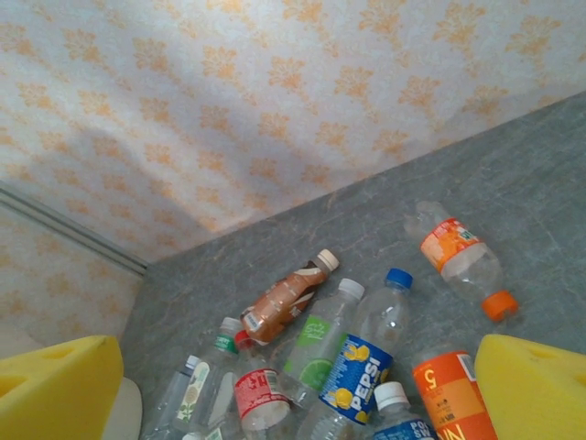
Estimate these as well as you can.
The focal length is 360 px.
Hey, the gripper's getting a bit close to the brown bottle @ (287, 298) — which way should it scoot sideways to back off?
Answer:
Right.
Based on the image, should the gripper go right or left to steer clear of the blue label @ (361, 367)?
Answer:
Left.
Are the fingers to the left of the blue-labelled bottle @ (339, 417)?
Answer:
Yes.
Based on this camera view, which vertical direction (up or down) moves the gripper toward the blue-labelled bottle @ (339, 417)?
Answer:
Down.
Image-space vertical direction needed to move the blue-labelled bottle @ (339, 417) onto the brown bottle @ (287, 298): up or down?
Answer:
Up.
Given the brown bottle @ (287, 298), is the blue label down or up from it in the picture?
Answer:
Down.
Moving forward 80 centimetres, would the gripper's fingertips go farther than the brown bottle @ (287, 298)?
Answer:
Yes.
